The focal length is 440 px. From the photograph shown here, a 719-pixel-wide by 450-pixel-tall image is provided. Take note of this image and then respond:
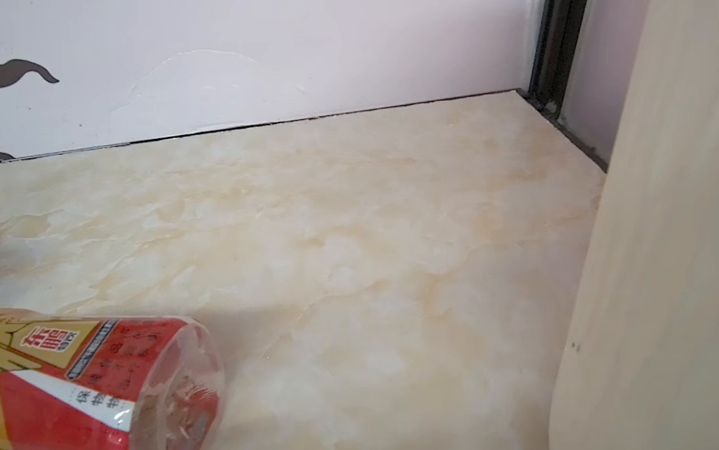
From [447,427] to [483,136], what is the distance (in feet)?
0.856

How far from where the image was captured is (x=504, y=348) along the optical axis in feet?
0.726

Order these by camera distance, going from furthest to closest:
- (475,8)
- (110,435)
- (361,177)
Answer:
(475,8) > (361,177) > (110,435)

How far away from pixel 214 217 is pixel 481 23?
0.334m

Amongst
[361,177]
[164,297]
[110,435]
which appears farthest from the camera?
[361,177]

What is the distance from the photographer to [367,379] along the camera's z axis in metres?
0.214

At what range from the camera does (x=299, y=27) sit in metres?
0.441

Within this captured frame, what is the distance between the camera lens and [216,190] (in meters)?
0.350

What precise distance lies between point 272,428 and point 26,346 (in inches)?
3.93

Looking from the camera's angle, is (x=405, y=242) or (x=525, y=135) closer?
(x=405, y=242)

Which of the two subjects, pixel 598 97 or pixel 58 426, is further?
pixel 598 97

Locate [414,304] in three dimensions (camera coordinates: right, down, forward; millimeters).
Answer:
(31, 43, 248)

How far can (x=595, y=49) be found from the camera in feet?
1.431

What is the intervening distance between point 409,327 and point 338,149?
195 mm

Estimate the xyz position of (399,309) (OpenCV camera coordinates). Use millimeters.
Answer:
(23, 45, 247)

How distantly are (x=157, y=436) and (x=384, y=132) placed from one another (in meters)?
0.302

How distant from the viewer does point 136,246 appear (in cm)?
30.5

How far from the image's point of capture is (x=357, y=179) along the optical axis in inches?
13.82

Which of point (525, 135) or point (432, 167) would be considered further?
point (525, 135)

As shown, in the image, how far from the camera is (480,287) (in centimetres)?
25.5

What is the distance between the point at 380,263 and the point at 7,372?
0.595ft

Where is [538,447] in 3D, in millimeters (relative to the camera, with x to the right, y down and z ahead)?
(78, 90, 184)

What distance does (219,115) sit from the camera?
0.465 meters
